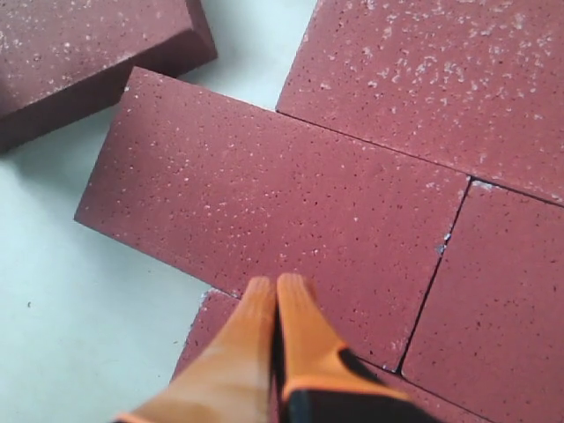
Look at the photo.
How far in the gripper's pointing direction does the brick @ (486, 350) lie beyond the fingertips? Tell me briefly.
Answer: I'd say 0.088 m.
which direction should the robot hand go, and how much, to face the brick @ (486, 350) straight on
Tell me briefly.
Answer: The offset is 0.112 m right and 0.089 m down.
